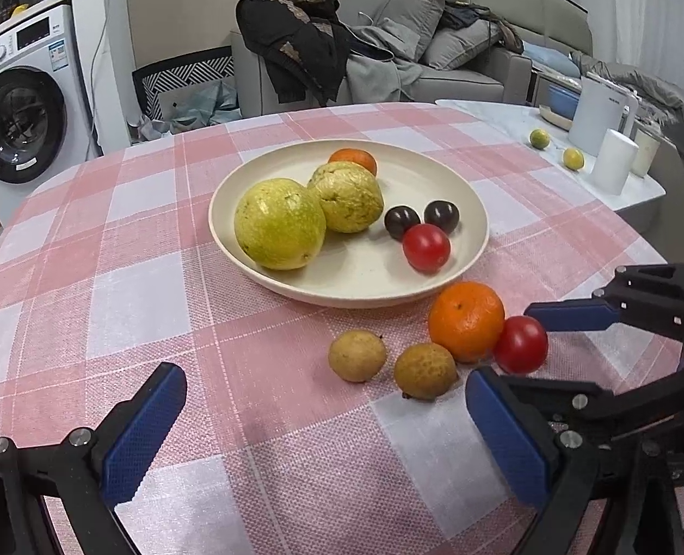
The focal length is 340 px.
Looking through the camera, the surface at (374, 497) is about 11.7 centimeters away.
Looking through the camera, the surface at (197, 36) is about 123.7 centimeters away.
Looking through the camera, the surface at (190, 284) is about 19.7 centimeters away.
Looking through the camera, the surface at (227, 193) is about 23.3 centimeters away.
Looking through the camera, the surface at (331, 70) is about 90.7 centimeters away.
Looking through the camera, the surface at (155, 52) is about 119.3 centimeters away.
